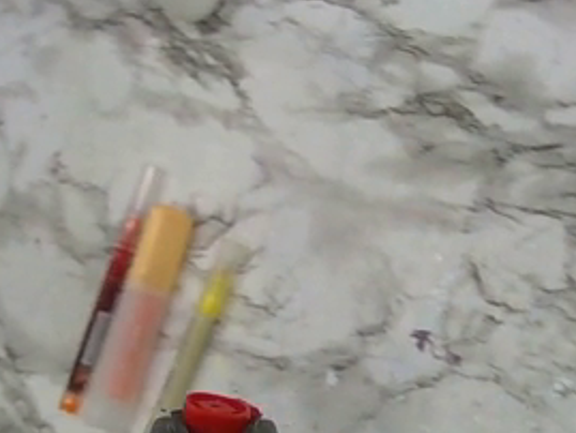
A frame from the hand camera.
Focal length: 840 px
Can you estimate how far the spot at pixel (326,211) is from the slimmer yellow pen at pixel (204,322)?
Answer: Just about 8.0 cm.
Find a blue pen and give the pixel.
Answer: This image doesn't seem to have a blue pen in it.
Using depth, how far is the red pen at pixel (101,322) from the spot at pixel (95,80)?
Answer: Looks like 15.3 cm.
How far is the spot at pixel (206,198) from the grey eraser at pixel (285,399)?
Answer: I don't see a grey eraser.
